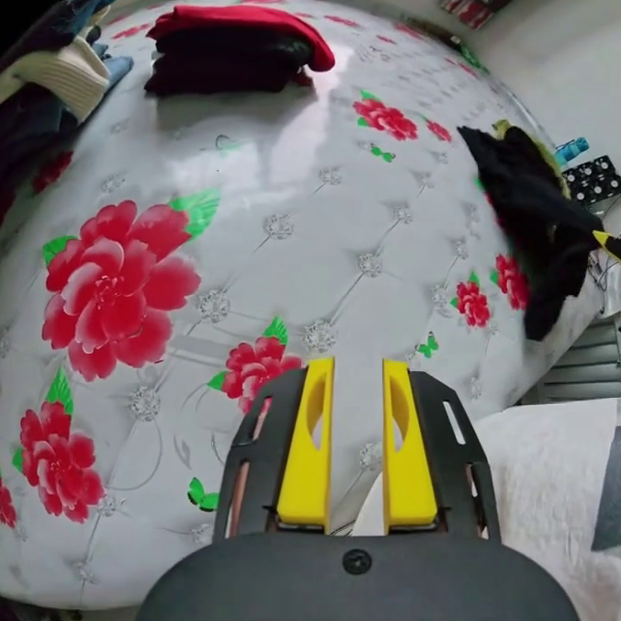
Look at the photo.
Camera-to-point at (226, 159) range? 14.6 inches
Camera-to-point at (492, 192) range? 21.5 inches
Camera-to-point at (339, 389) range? 12.2 inches
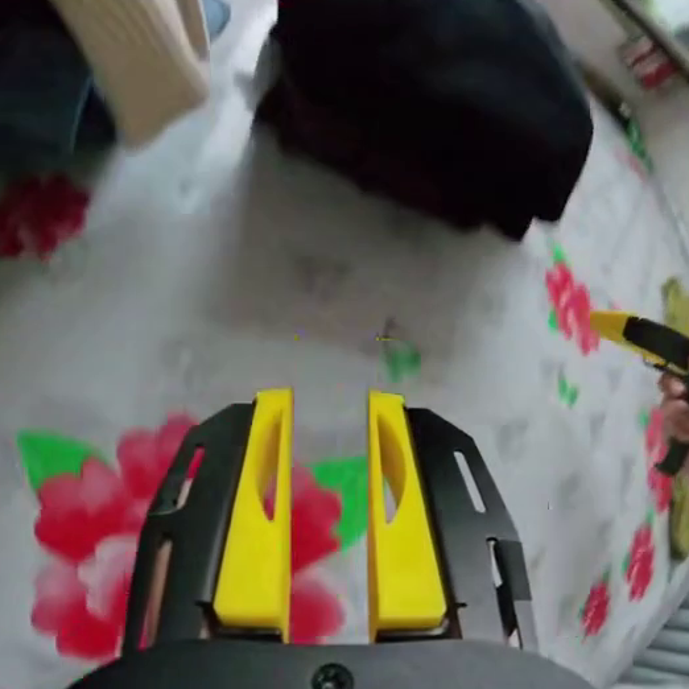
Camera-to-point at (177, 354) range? 10.3 inches
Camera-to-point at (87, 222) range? 10.3 inches
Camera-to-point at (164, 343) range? 10.2 inches
